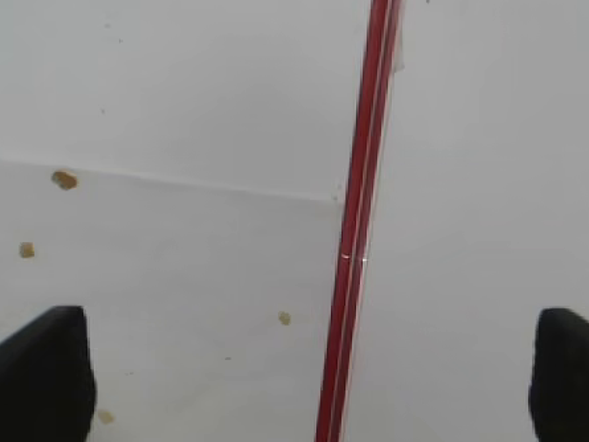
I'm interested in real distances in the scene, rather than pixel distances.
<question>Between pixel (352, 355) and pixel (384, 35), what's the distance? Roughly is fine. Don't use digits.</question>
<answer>One hundred thirty millimetres</answer>
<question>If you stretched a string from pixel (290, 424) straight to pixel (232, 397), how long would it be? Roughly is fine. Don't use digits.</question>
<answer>Twenty-eight millimetres</answer>
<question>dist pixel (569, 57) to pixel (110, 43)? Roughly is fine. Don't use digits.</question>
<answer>One hundred seventy-one millimetres</answer>
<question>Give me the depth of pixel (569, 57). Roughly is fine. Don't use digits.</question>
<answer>Two hundred forty-one millimetres</answer>
